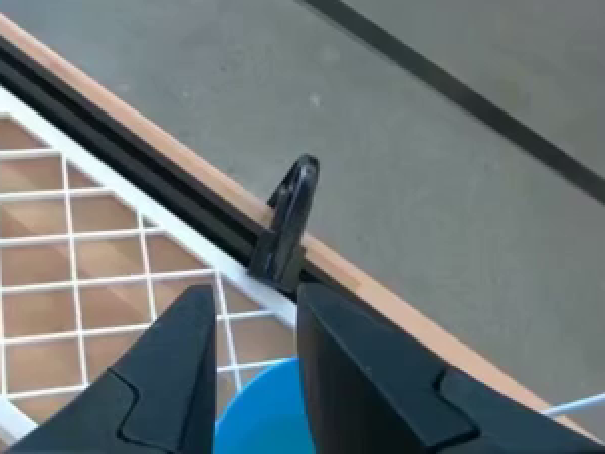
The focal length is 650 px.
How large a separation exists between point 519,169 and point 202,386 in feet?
5.343

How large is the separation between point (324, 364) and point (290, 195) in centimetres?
25.3

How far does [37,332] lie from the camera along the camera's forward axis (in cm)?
29.2

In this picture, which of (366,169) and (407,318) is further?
(366,169)

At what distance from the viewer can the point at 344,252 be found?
1.363m

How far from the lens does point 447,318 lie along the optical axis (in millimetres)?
1372

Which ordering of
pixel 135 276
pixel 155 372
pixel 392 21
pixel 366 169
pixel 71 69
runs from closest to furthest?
1. pixel 155 372
2. pixel 135 276
3. pixel 71 69
4. pixel 366 169
5. pixel 392 21

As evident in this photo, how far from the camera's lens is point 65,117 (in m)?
0.338

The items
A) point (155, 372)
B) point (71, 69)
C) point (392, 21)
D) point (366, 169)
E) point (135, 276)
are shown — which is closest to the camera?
point (155, 372)

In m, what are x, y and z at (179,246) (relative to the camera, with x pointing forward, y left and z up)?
(0.331, 0.063, -0.010)

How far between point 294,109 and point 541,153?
24.46 inches

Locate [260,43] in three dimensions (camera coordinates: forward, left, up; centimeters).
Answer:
(154.2, 10.3, 43.5)

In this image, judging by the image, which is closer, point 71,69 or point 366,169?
point 71,69

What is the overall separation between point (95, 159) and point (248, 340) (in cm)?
12.3

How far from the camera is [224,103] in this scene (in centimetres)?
143.2

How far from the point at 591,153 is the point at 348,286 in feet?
5.055

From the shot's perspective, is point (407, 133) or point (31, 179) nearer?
point (31, 179)

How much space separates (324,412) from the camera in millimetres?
93

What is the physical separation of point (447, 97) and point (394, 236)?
436mm

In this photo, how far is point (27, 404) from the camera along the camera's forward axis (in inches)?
10.88

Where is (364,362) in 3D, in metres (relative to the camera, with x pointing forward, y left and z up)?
(0.080, -0.007, -0.016)

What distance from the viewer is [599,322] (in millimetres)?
1495

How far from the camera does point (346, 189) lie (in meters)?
1.436
